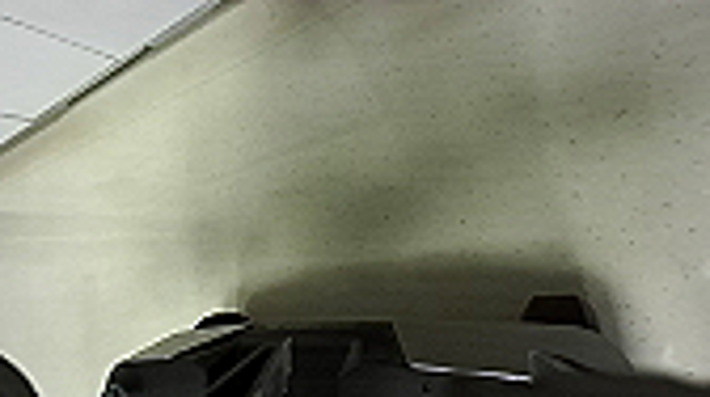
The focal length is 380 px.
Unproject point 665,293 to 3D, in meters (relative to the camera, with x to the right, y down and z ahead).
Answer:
(0.385, 0.118, 0.471)

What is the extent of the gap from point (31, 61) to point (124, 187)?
14.34 inches

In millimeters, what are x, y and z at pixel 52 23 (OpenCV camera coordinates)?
(-649, -379, 822)

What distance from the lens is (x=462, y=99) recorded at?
0.62 meters

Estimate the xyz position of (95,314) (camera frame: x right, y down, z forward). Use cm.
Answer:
(-73.3, 33.0, 108.0)

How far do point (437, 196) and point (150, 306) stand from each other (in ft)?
2.57

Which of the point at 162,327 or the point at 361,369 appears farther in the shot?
the point at 162,327

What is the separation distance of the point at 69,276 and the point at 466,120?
1246mm

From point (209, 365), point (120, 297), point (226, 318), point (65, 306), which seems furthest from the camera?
point (65, 306)

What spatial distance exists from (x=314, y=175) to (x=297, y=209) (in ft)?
0.25

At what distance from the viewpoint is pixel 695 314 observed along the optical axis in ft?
1.49

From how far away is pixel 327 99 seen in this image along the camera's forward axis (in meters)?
0.74

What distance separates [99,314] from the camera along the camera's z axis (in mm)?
1070

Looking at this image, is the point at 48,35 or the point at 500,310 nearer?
the point at 500,310

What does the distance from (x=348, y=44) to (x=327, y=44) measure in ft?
0.16

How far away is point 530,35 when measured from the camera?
1.887 ft

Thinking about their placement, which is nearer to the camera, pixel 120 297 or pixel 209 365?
pixel 209 365

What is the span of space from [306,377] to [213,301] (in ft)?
1.59

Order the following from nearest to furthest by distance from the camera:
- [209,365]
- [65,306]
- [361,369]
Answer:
[361,369], [209,365], [65,306]

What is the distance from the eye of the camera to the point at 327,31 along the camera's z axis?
0.76 m

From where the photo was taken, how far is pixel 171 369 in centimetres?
49.0

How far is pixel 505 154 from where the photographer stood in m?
0.58

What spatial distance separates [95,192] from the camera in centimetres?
114.3
